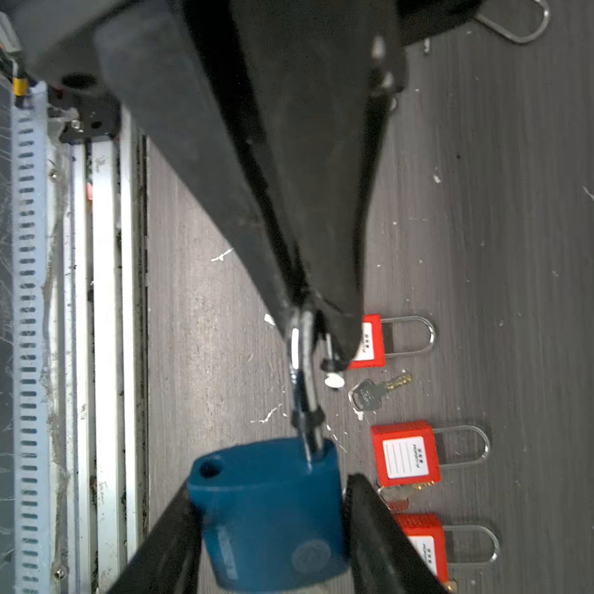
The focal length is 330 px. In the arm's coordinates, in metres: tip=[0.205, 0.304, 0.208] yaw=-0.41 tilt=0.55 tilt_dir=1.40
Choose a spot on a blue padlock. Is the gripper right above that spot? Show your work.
Blue padlock: pixel (266, 498)
Going straight down, the gripper lands at: (275, 489)
Offset right in the image: about 0.001 m
Offset up in the image: about 0.005 m (measured parallel to the ground, though from here the point appears below the landing spot)
Image right, in the arm's axes = (cos(yaw), sin(yaw)) = (cos(-0.41), sin(-0.41)) = (0.917, -0.399)
Image up, in the arm's axes = (-sin(yaw), cos(yaw)) = (0.399, 0.917)
Move = offset right * image right + offset up * image up = 0.001 * (0.917, -0.399) + 0.005 * (0.399, 0.917) = (0.003, 0.004) m
New position = tip + move = (0.205, 0.304) + (0.003, 0.004) = (0.208, 0.308) m
Distance to move = sqrt(0.003^2 + 0.004^2) = 0.005 m
Lined up (within 0.02 m)? 0.005 < 0.02, so yes
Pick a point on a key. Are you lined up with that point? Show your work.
Key: pixel (369, 392)
Going straight down, the gripper lands at: (275, 489)
Offset right in the image: about 0.051 m
Offset up in the image: about -0.012 m (measured parallel to the ground, though from here the point appears above the landing spot)
Image right, in the arm's axes = (cos(yaw), sin(yaw)) = (cos(-0.41), sin(-0.41)) = (0.917, -0.399)
Image up, in the arm's axes = (-sin(yaw), cos(yaw)) = (0.399, 0.917)
Move = offset right * image right + offset up * image up = 0.051 * (0.917, -0.399) + (-0.012) * (0.399, 0.917) = (0.042, -0.031) m
New position = tip + move = (0.205, 0.304) + (0.042, -0.031) = (0.247, 0.273) m
Distance to move = sqrt(0.042^2 + (-0.031)^2) = 0.052 m
Lined up (within 0.02 m)? 0.052 >= 0.02, so no
